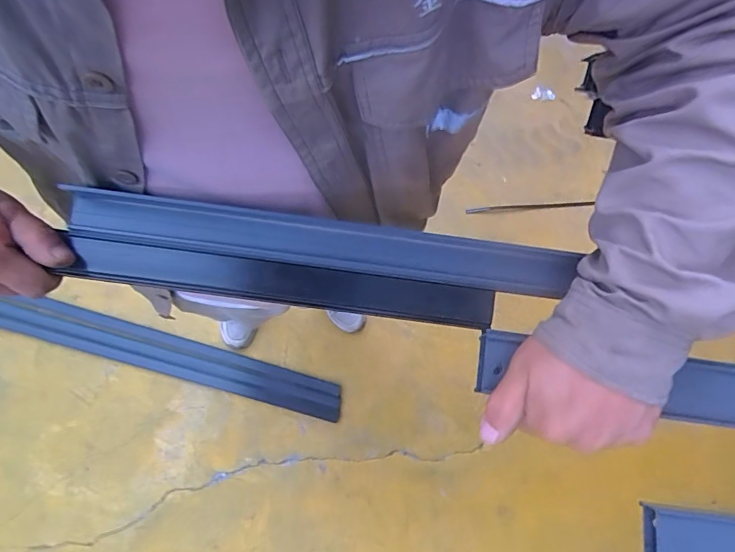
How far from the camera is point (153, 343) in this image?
1414 mm

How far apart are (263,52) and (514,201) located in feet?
4.818

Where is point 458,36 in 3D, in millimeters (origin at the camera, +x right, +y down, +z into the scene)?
(58, -152, 296)

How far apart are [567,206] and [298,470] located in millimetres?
1213

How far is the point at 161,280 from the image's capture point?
0.362 m

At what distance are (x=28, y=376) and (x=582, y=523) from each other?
1.656 meters

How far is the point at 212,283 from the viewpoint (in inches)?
14.20

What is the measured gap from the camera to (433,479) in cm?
135.8

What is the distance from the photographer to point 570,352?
0.311m

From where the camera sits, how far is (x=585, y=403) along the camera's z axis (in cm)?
31.4

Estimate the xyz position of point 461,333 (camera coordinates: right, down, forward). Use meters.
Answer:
(0.284, 0.176, 1.424)

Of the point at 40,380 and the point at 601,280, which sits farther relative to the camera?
the point at 40,380

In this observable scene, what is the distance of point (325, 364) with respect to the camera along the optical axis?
4.661 feet

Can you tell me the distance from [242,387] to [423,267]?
1.159m

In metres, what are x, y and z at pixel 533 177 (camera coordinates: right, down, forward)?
(0.575, -0.341, 1.619)

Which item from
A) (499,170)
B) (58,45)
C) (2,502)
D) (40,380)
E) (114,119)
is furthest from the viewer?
(499,170)

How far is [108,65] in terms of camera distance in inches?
9.62

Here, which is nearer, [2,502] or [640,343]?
[640,343]

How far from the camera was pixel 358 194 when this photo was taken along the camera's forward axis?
1.309ft

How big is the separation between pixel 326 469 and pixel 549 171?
3.989 feet

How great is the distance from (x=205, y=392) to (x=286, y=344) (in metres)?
0.269

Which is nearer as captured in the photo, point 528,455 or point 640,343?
point 640,343

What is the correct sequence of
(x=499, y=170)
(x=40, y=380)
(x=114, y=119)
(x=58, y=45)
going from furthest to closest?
(x=499, y=170), (x=40, y=380), (x=114, y=119), (x=58, y=45)
